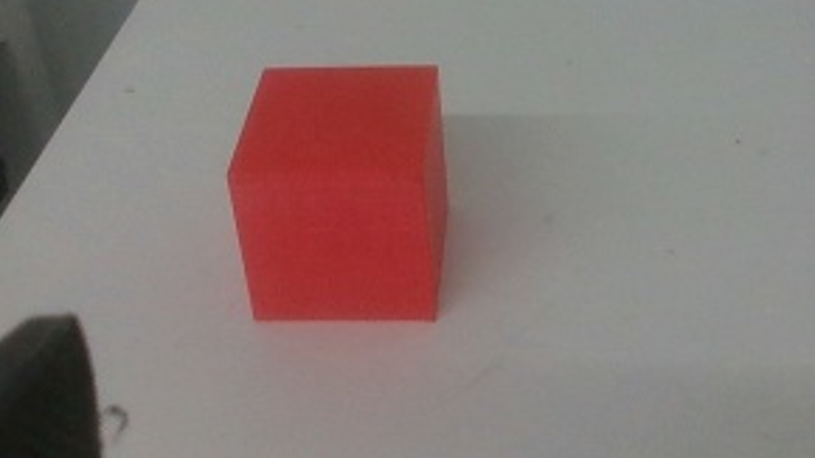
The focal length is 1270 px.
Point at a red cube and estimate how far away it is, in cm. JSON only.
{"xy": [341, 195], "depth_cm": 31.8}
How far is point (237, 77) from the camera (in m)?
0.454
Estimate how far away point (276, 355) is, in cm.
33.2
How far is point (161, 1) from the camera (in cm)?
50.9
